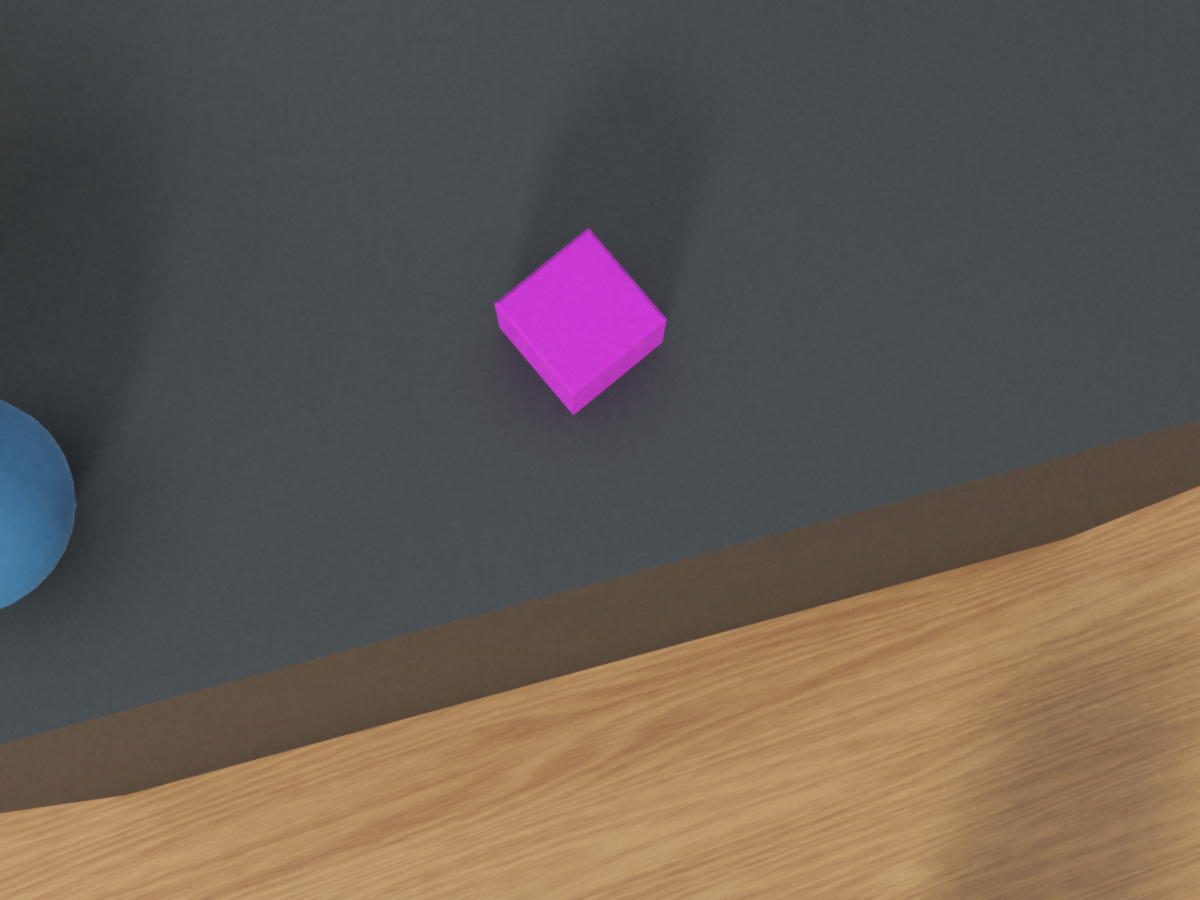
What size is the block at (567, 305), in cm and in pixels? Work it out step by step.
True size ≈ 2.6 cm
Edges: (537, 269), (624, 372)
Apparent size = √((624 - 537)² + (372 - 269)²) = 135 px
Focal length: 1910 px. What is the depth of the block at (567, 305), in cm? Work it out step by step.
Depth = focal length · true size / apparent size = 1910 · 2.6 / 135 = 36.8 cm
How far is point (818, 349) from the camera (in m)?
0.364
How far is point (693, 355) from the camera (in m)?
0.364
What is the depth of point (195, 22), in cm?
37.3
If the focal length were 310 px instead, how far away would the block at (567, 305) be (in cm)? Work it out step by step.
Depth = focal length · true size / apparent size = 310 · 2.6 / 135 = 6.0 cm
